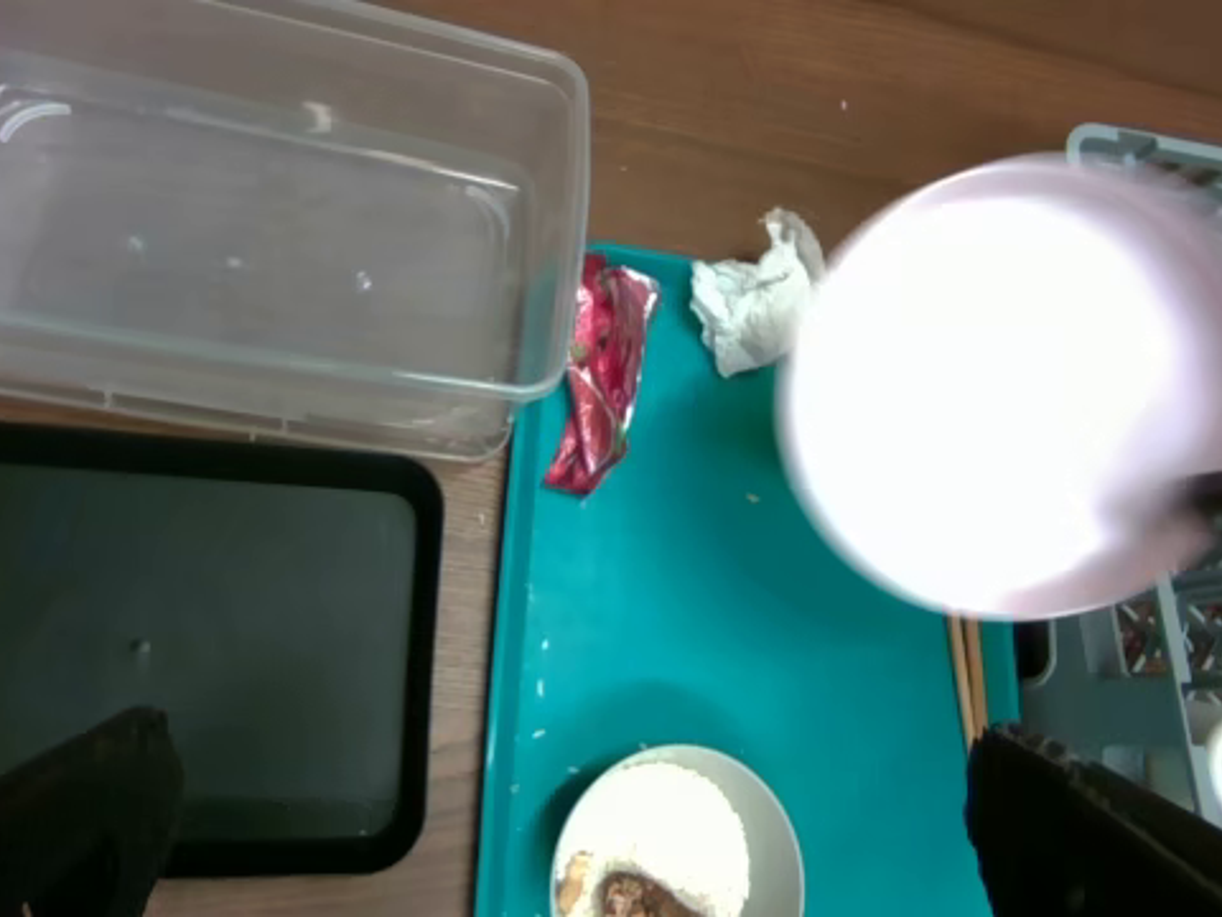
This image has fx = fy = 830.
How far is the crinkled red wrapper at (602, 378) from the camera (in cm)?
46.9
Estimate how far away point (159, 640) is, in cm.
38.5
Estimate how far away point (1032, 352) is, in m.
0.354
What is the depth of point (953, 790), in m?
0.459
